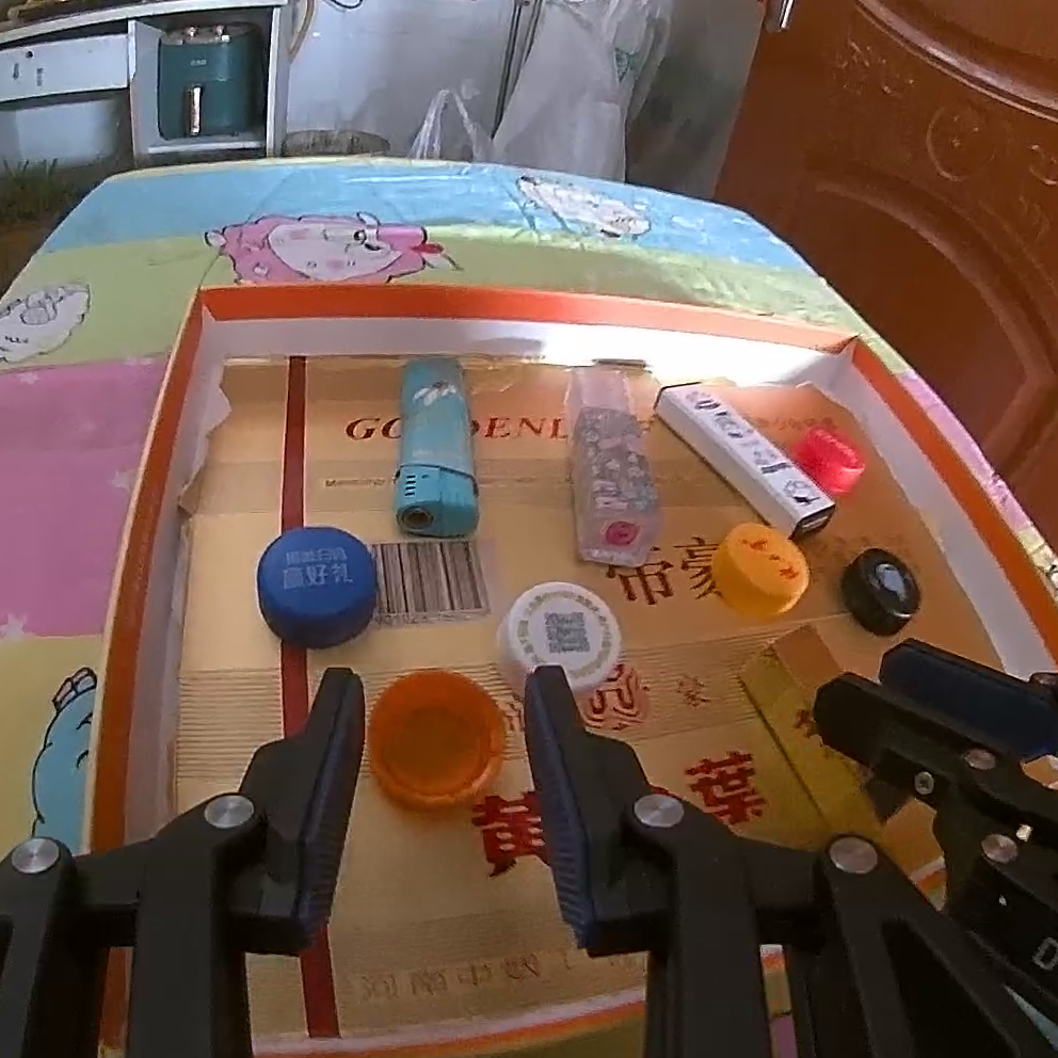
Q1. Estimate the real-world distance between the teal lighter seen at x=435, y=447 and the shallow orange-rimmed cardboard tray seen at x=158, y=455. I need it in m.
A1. roughly 0.079 m

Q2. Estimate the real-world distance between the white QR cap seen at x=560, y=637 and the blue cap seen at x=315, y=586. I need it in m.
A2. roughly 0.059 m

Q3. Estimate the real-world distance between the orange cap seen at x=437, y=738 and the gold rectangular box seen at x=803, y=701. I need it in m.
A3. roughly 0.095 m

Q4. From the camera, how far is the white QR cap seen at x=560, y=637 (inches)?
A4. That's 6.0 in.

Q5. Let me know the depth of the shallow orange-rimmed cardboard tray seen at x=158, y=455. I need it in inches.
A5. About 6.4 in from the camera.

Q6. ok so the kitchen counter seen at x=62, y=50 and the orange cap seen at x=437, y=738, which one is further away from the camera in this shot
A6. The kitchen counter is further.

